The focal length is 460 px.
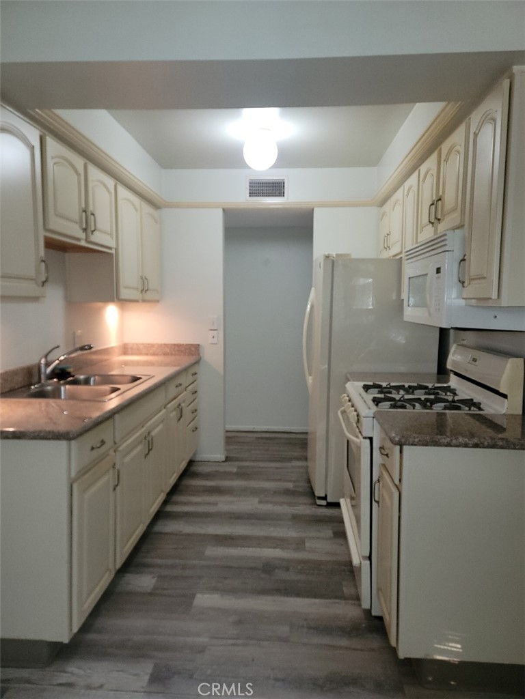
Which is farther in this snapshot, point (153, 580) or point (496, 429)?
point (153, 580)

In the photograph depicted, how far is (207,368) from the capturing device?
400 centimetres

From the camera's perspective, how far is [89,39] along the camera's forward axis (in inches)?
64.6

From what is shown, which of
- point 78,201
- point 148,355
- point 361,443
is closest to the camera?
point 361,443

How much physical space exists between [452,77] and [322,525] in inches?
96.4

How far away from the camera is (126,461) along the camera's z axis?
220 centimetres

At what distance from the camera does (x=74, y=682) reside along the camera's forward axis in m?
1.66

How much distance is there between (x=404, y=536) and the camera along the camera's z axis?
161 cm

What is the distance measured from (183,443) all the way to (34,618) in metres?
1.75

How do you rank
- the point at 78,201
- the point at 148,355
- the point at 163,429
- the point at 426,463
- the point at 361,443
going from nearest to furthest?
1. the point at 426,463
2. the point at 361,443
3. the point at 78,201
4. the point at 163,429
5. the point at 148,355

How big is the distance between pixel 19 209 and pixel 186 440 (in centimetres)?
210

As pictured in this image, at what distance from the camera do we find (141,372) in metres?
3.03

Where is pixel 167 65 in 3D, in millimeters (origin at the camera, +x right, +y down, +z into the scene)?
(-349, -1041, 1670)

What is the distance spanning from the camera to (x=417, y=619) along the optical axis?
5.31ft

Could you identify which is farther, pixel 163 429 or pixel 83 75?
pixel 163 429

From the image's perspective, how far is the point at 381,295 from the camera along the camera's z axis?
3.06 metres

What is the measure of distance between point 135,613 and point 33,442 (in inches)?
37.7

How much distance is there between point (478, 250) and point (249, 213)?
264cm

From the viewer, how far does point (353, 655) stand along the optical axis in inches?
70.4

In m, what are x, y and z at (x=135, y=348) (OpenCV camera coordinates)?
(-1.10, -0.01, 3.97)

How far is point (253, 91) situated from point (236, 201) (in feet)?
6.65

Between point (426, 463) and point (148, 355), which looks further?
point (148, 355)

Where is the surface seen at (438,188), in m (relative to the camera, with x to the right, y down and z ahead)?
(0.89, -0.82, 2.31)
